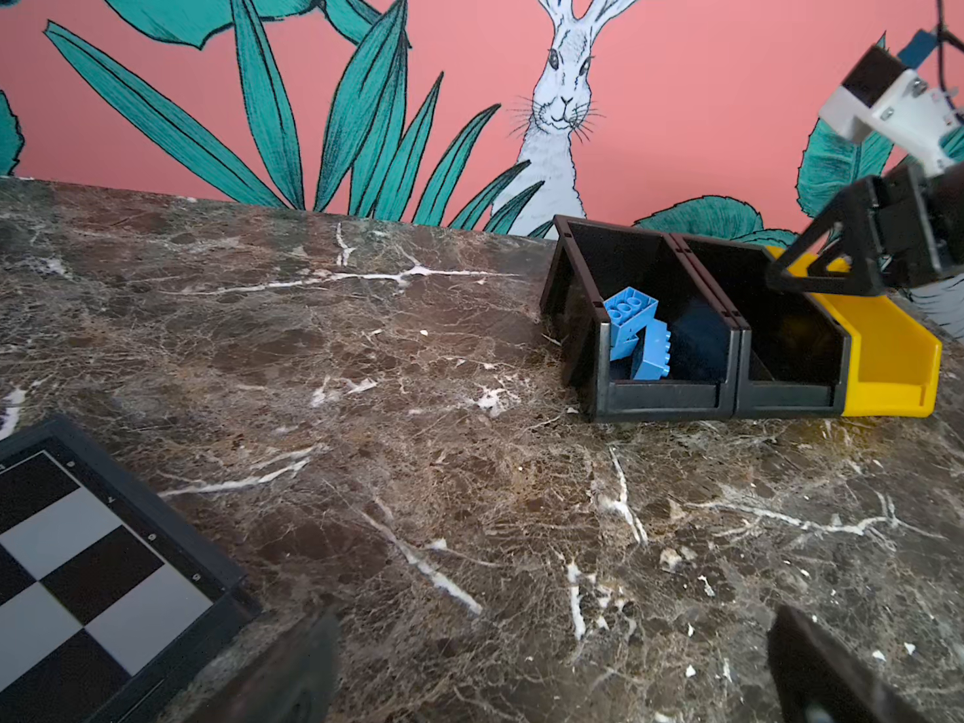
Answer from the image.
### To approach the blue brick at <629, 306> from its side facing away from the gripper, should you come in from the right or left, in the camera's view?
right

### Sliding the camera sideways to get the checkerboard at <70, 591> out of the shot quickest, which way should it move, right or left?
right

